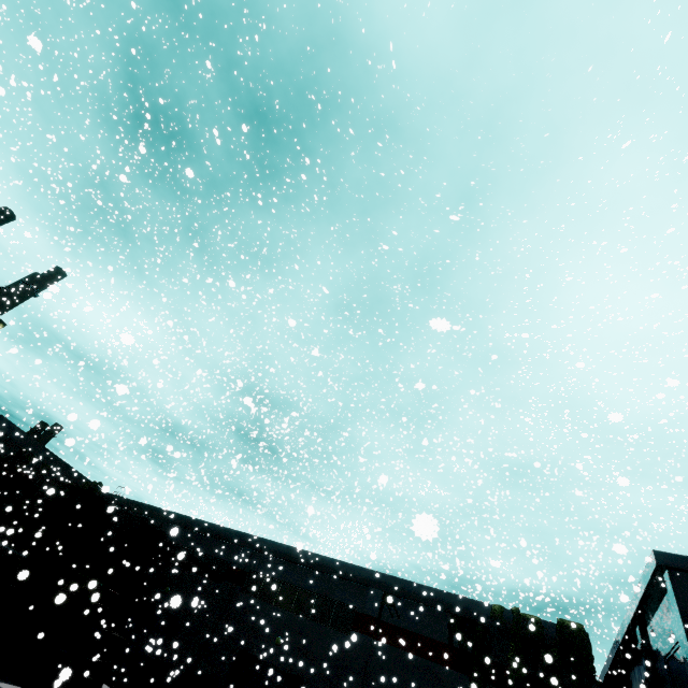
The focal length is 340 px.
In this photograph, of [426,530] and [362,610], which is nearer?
[426,530]

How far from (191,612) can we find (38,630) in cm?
1057

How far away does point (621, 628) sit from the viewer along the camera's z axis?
26.7m

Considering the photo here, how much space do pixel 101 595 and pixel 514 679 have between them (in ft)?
73.5

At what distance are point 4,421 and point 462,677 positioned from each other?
40349mm

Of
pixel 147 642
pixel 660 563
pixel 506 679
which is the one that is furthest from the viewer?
pixel 147 642

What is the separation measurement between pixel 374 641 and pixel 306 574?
6243 millimetres

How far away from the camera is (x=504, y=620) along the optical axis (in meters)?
19.2

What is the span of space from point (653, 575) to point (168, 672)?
101ft

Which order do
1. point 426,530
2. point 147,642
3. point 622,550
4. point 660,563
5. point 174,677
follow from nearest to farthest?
point 426,530, point 622,550, point 660,563, point 174,677, point 147,642

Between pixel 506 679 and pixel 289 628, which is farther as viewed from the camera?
pixel 289 628

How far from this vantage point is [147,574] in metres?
28.8

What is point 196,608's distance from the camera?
25.4 meters

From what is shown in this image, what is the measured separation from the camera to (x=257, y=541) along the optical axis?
27703 millimetres

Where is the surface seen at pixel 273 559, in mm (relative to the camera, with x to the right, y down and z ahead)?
(-5392, 16506, 26344)

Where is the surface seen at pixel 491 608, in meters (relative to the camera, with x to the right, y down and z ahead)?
(8.49, 15.21, 19.75)

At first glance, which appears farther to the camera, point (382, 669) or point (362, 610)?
point (362, 610)

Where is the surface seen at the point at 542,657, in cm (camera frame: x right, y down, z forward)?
(1015, 1604, 1761)

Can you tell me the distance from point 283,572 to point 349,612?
5821mm

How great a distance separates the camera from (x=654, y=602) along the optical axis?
21.5 metres

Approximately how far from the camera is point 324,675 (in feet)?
65.8

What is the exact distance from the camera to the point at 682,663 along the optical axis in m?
18.9

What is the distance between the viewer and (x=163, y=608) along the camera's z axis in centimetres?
2612
